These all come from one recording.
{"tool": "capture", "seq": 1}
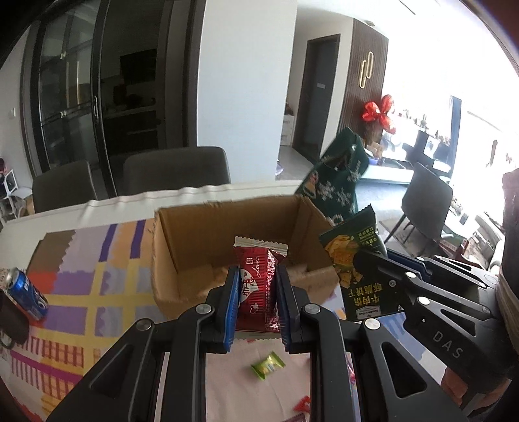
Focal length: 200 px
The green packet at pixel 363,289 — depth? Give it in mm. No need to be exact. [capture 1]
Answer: 135
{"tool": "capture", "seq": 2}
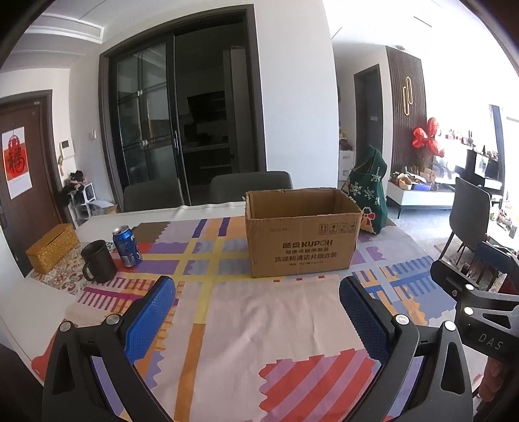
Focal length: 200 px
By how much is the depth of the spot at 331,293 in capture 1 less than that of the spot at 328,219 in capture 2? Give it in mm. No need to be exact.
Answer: 93
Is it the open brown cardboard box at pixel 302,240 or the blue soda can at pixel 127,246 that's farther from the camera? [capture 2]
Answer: blue soda can
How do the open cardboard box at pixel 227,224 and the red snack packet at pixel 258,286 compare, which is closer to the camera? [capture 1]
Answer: red snack packet
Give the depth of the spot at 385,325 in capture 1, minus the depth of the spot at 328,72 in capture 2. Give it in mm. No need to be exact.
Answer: -875
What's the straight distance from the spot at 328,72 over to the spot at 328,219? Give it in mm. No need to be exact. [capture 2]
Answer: 1461
